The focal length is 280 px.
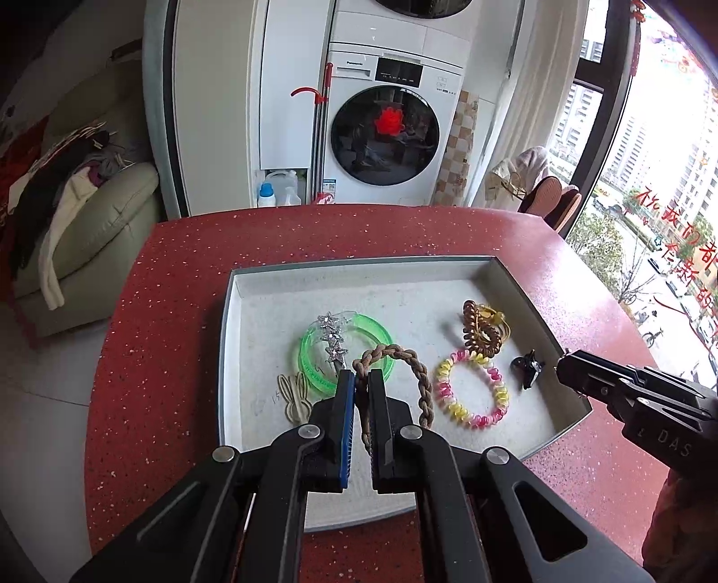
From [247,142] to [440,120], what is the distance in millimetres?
842

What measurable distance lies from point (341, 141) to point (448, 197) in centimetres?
67.6

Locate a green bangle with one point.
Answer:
(373, 334)

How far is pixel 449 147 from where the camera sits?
117.8cm

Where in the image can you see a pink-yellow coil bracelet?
(471, 390)

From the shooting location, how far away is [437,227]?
0.40m

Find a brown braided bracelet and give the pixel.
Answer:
[418,370]

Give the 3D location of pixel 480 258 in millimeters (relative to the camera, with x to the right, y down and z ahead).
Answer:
(137, -55, 296)

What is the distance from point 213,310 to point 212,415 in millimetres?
108

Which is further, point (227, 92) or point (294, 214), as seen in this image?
point (227, 92)

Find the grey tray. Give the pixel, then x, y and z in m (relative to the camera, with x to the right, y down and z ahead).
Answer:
(227, 341), at (-0.102, 0.026, 0.191)

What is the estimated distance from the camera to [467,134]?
1129 mm

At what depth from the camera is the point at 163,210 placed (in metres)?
0.85

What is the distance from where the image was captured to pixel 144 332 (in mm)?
212

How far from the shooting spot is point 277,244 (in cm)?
32.0

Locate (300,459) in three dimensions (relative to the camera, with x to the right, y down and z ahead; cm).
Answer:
(-1.7, 4.2, 6.7)

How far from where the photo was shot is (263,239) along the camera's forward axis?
32.4cm

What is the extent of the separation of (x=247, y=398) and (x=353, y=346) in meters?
0.10

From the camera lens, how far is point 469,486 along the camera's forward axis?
6.4 cm

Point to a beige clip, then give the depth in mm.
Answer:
[294,395], 193 mm

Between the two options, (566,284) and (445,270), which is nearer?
(445,270)

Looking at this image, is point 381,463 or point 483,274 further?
point 483,274
